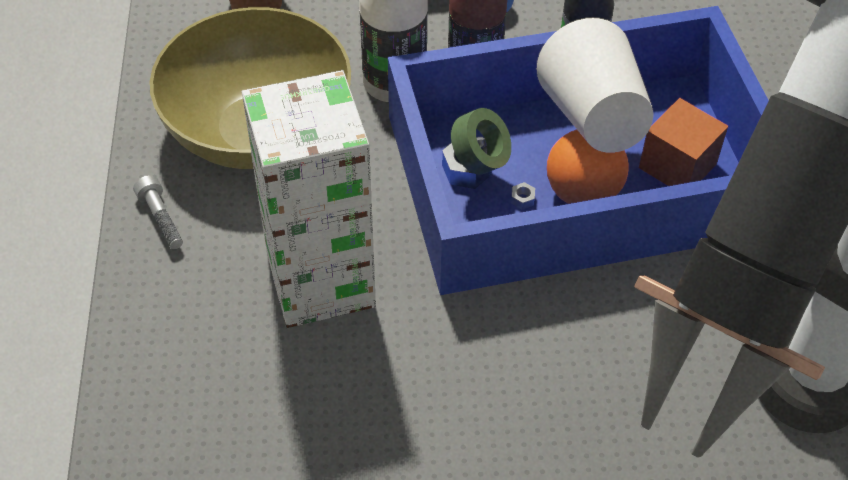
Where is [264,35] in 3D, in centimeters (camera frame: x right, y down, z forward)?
(-14.5, -18.6, 114.2)

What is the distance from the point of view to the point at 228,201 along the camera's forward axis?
1075 mm

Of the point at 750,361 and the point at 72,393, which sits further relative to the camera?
the point at 72,393

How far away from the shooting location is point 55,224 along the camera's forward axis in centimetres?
218.2

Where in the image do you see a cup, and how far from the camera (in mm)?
(596, 83), 981 mm

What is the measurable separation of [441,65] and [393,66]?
43mm

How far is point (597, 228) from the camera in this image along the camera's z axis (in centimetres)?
99.3

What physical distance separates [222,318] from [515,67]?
338mm

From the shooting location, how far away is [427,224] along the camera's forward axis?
101.8 centimetres

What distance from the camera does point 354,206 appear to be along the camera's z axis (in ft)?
2.953

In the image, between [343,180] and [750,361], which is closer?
[750,361]

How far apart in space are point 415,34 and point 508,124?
0.118 m

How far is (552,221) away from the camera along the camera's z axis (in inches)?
38.27

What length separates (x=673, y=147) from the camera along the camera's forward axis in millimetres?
1049

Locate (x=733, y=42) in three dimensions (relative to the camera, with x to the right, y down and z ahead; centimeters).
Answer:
(26.8, -17.1, 108.9)

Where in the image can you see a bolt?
(151, 196)

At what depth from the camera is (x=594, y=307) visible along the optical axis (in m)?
1.012

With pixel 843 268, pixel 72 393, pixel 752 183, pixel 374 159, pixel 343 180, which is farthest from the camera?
pixel 72 393

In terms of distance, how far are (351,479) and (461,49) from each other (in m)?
0.385
